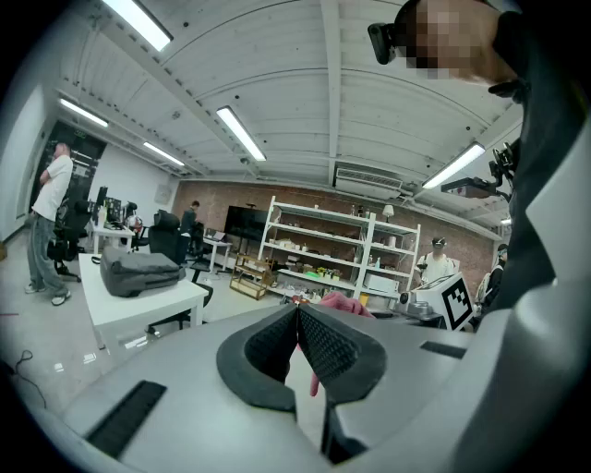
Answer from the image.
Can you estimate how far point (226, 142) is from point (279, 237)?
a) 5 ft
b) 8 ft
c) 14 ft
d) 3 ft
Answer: b
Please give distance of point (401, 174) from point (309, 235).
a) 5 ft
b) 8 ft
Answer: b
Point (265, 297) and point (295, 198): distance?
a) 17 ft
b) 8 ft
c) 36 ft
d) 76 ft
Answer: b
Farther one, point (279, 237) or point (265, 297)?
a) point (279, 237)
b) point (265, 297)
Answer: a
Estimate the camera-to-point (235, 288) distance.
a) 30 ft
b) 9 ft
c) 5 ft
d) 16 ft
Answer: b
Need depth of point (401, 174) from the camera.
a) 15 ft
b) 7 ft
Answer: b
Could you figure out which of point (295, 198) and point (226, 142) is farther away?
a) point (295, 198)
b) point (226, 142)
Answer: a
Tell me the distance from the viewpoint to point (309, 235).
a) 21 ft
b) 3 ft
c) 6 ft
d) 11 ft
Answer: d
